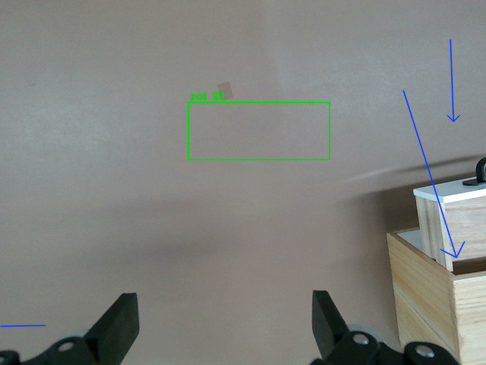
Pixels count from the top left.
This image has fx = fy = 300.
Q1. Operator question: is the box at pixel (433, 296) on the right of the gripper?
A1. Yes.

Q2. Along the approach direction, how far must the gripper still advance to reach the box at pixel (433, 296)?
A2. About 26.0 cm.

